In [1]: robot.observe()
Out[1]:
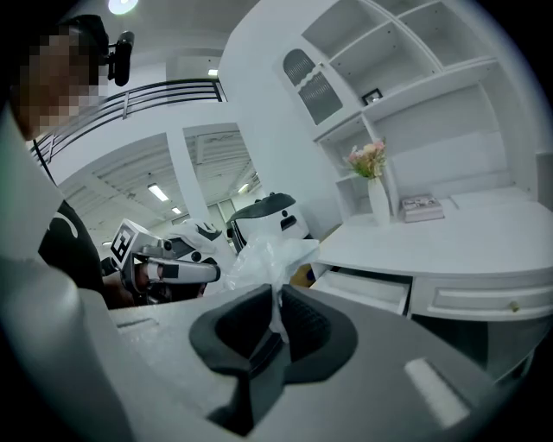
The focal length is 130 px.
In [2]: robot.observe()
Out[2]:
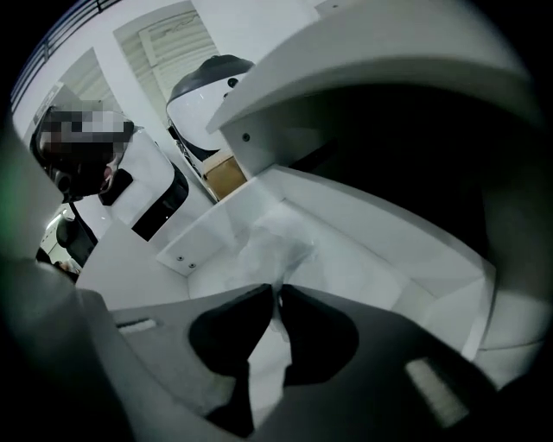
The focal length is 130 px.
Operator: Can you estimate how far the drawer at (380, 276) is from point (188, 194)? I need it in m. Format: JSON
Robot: {"result_m": 0.763}
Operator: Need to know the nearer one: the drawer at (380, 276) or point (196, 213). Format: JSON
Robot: {"result": "drawer at (380, 276)"}
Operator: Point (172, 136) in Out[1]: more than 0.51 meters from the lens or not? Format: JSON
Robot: {"result": true}
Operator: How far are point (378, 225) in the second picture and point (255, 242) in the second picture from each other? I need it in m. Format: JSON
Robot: {"result_m": 0.206}
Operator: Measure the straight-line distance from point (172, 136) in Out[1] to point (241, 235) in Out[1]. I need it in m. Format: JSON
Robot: {"result_m": 1.590}
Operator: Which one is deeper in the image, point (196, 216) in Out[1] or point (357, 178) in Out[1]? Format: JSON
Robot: {"result": "point (196, 216) in Out[1]"}
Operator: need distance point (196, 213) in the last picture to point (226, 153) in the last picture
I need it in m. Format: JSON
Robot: {"result_m": 0.409}
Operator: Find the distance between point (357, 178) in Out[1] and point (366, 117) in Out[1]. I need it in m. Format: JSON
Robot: {"result_m": 0.432}
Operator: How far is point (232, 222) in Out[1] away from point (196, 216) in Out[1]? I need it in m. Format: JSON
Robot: {"result_m": 0.607}
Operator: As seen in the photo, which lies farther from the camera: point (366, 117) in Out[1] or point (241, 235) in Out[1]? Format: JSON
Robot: {"result": "point (241, 235) in Out[1]"}
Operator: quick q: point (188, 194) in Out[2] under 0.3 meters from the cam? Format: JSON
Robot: {"result": false}
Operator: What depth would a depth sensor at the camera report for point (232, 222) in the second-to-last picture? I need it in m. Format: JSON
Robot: {"result_m": 1.116}
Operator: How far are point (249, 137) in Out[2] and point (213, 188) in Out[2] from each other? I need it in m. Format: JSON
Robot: {"result_m": 0.195}
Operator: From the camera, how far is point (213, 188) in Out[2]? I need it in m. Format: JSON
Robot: {"result_m": 0.348}
